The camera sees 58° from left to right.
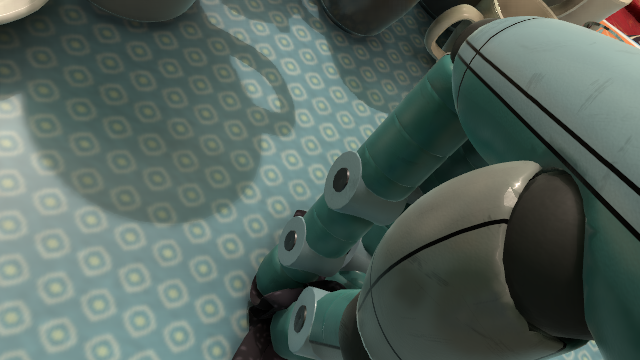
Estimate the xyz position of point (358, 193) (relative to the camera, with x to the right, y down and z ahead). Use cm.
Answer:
(1.1, 0.4, 16.5)

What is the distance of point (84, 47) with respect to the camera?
0.710ft

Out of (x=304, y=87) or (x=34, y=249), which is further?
(x=304, y=87)

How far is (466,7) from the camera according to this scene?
283mm

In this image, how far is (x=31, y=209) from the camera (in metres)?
0.180

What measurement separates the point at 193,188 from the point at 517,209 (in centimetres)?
14.6

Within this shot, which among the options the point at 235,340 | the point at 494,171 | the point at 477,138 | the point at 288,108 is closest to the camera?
the point at 494,171

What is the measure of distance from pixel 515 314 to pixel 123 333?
0.426 feet

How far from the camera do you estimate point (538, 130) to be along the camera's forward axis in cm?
9.5

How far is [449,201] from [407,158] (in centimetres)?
6.1

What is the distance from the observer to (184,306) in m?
0.191

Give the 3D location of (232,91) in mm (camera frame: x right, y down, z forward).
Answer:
(-37, -38, 245)

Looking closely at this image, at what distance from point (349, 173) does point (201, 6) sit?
0.433 feet

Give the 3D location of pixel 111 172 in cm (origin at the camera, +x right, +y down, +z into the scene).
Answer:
(-7.2, -0.3, 19.9)

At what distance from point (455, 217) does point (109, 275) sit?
12.8 centimetres

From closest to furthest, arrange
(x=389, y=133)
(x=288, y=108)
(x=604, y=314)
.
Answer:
(x=604, y=314) < (x=389, y=133) < (x=288, y=108)

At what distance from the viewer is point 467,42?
134mm

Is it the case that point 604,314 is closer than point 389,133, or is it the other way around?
point 604,314

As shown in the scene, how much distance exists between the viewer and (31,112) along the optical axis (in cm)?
19.4

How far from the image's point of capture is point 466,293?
91 millimetres

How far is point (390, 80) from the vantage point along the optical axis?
305 mm

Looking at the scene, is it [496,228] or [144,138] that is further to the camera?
[144,138]
